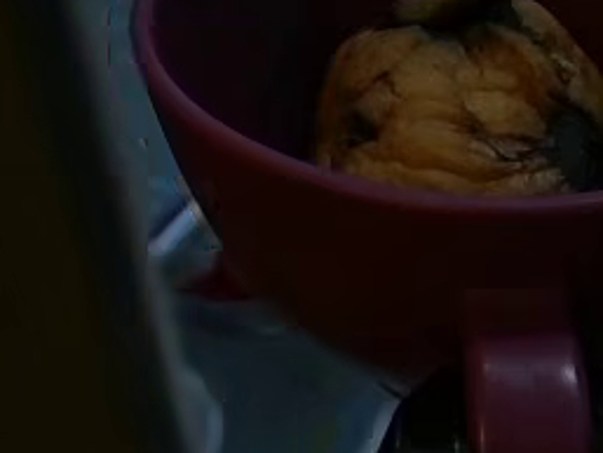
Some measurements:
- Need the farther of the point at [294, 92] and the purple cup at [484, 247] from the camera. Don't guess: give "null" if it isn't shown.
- The point at [294, 92]
